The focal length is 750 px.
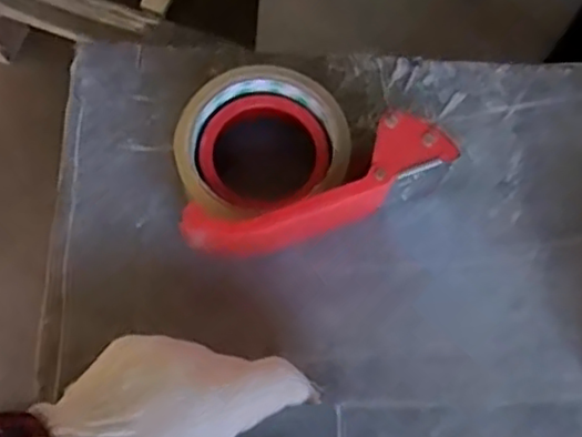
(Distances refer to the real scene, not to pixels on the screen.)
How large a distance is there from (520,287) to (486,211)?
0.048 m

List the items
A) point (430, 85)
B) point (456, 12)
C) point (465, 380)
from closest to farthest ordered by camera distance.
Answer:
point (465, 380) → point (430, 85) → point (456, 12)

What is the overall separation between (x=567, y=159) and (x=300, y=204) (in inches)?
7.04

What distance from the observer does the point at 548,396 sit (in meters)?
0.409

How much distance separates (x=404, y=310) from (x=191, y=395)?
0.136m

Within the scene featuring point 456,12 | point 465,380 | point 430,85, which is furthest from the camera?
point 456,12

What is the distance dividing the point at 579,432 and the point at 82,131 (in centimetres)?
32.6

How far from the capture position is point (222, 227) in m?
0.377

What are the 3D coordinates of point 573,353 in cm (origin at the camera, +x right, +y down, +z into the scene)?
(15.5, 7.4, 41.4)

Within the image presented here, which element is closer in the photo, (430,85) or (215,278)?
(215,278)

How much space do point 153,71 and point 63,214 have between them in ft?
0.339

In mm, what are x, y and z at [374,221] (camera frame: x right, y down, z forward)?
(48, 2, 430)

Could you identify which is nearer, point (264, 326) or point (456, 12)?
point (264, 326)

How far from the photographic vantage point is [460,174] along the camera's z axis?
443 mm

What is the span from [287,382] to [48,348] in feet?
0.456

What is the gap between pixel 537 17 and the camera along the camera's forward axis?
70.0cm

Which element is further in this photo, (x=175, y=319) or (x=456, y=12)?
(x=456, y=12)

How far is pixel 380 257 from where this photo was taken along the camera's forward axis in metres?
0.423

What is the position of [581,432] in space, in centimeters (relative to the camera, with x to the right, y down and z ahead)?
(15.7, 11.5, 40.6)

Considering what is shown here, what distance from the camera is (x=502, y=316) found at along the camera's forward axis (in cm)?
41.9

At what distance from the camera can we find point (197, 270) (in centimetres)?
41.8

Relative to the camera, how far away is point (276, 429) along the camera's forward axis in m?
0.362

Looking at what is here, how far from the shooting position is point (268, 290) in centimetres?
41.6
